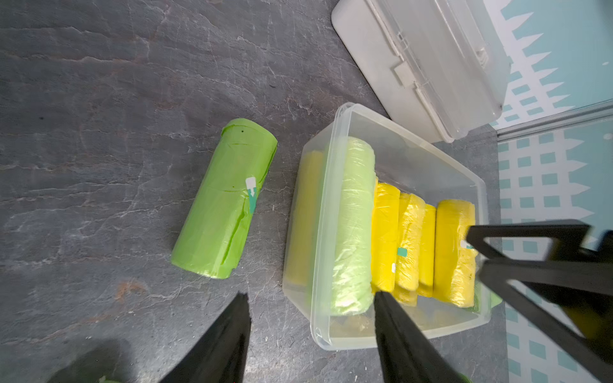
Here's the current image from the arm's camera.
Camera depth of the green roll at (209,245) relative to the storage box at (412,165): closer.
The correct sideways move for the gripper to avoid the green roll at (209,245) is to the right.
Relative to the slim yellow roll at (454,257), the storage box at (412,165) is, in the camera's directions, 6 cm to the left, 12 cm up and 0 cm forward.
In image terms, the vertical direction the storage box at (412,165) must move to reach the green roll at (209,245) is down.
